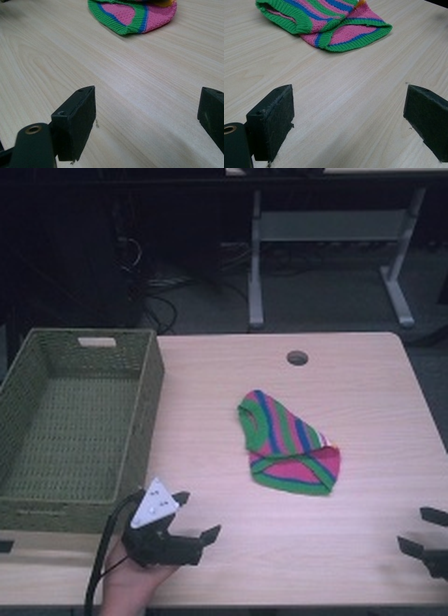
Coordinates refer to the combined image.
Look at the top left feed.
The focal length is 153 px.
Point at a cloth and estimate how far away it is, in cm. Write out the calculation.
Pixel: (134, 12)
Opposite edges: (95, 17), (172, 17)
Size in pixels = 172 − 95 = 77 px
Real size ≈ 12.6 cm
Depth = focal length × real size / size in pixels = 153 × 12.6 / 77 = 25.0 cm
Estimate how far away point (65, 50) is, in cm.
21.1
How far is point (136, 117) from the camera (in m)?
0.137
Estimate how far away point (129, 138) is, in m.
0.126
